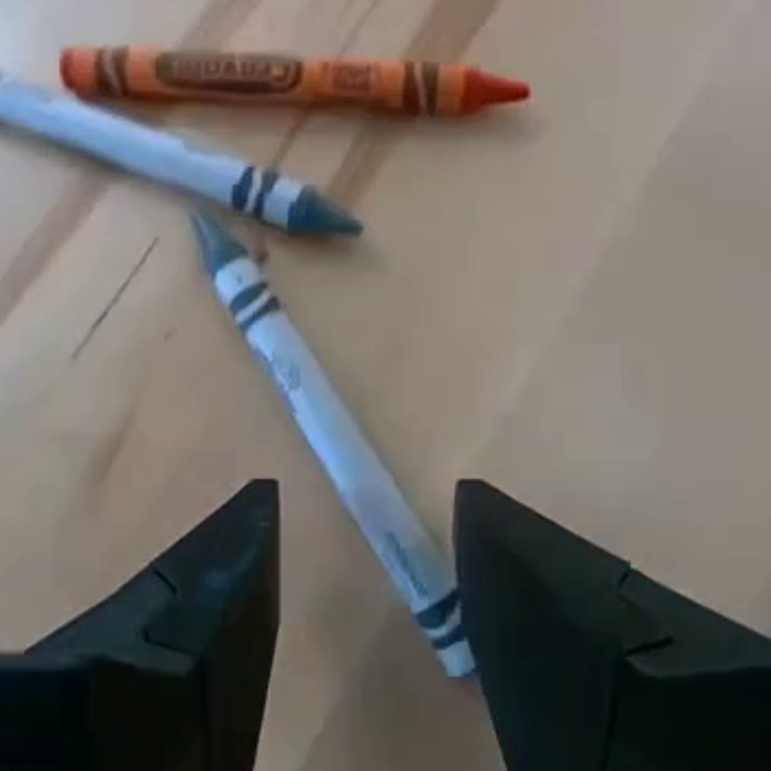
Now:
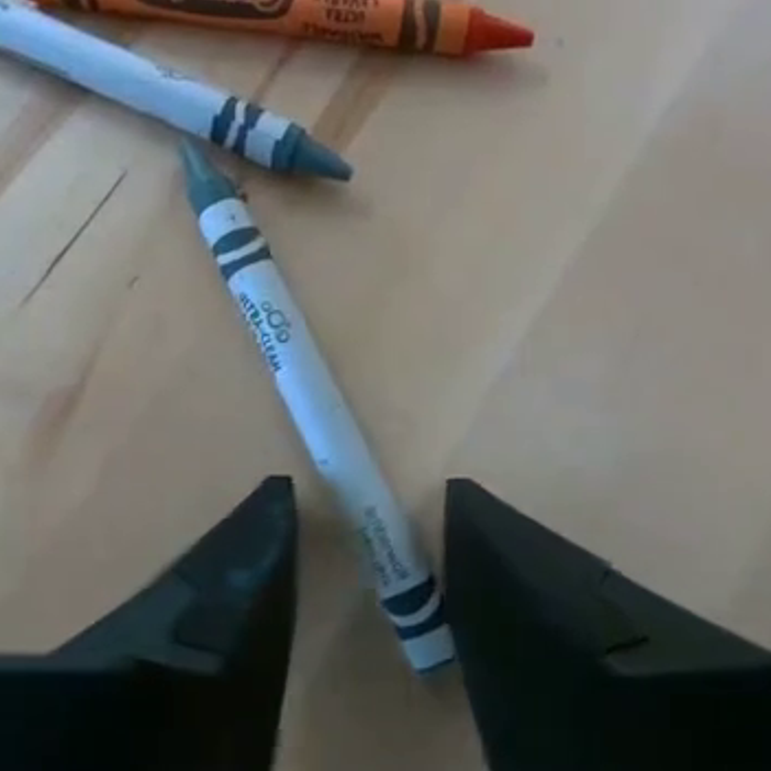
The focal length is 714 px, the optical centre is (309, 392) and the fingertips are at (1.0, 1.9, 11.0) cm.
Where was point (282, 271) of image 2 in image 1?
[295, 322]
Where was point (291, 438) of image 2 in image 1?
[317, 474]
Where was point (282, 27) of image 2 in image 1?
[295, 99]
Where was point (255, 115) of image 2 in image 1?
[272, 181]
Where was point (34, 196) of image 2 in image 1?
[77, 266]
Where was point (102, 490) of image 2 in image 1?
[145, 526]
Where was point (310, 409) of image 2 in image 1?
[329, 445]
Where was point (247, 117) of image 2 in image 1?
[263, 183]
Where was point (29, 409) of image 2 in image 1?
[78, 456]
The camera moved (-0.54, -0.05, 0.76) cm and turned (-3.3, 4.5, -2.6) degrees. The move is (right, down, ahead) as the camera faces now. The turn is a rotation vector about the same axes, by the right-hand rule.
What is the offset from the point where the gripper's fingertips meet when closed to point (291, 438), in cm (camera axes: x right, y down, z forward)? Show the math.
Match in image 1: (317, 474)
Lens distortion: small
Corrected for the turn = (317, 474) rotated by (3.3, -4.5, 2.6) degrees = (258, 432)
Parallax in x = 258 - 291 = -33 px
Pixels from centre = 258 - 309 = -51 px
Depth = (focal length * move right - pixels from centre * move ahead) / parallax = (714 * (-0.54) - (-51) * 0.76) / (-33) = (-385.56 - (-38.76)) / (-33) = -346.8 / (-33) = 10.5 cm
Right of the camera = (x - centre x) * depth / focal length = (291 - 309) * 10.5 / 714 = -0.3 cm
Down from the camera = (y - centre y) * depth / focal length = (438 - 392) * 10.5 / 714 = 0.7 cm
Offset = (right, down, depth) - fingertips = (-0.3, 0.7, 10.5) - (1.0, 1.9, 11.0) = (-1.3, -1.2, -0.5) cm
Between the fingers? maybe
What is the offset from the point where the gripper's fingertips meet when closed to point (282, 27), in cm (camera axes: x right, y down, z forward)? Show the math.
Match in image 1: (295, 99)
Lens distortion: small
Corrected for the turn = (295, 99) rotated by (3.3, -4.5, 2.6) degrees = (252, 47)
Parallax in x = 252 - 282 = -30 px
Pixels from centre = 252 - 309 = -57 px
Depth = (focal length * move right - pixels from centre * move ahead) / parallax = (714 * (-0.54) - (-57) * 0.76) / (-30) = (-385.56 - (-43.32)) / (-30) = -342.24 / (-30) = 11.4 cm
Right of the camera = (x - centre x) * depth / focal length = (282 - 309) * 11.4 / 714 = -0.4 cm
Down from the camera = (y - centre y) * depth / focal length = (27 - 392) * 11.4 / 714 = -5.8 cm
Offset = (right, down, depth) - fingertips = (-0.4, -5.8, 11.4) - (1.0, 1.9, 11.0) = (-1.4, -7.7, 0.4) cm
Between the fingers? no
